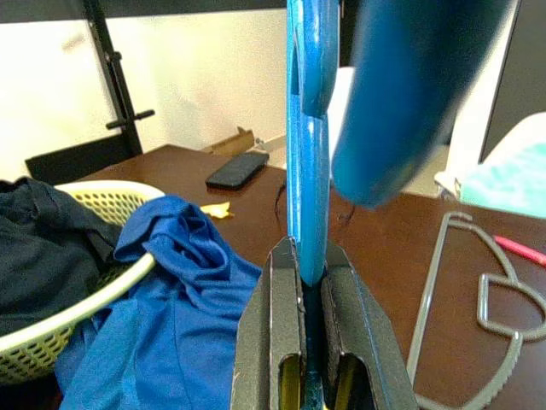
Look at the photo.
- From where this photo was taken, how far away is the spot at pixel (456, 366) (centimeters)?
- 27.8 centimetres
- From where this photo was taken, how far away is the spot at pixel (77, 229) (centimeters)?
- 36.9 centimetres
- From where this photo was taken, how far away is the spot at pixel (400, 219) (centimeters)?
- 48.9 centimetres
- From where this photo was taken, how far away is the spot at pixel (145, 196) (centimeters)?
- 42.6 centimetres
- From where this photo was taken, how far away is the spot at pixel (517, 349) (centimeters)?
- 28.5 centimetres
- From where this photo was taken, how far away is the spot at pixel (19, 254) (centimeters)?
- 31.4 centimetres
- How far away from the viewer does the spot at pixel (295, 344) sit (centimeters)?
- 6.4 centimetres
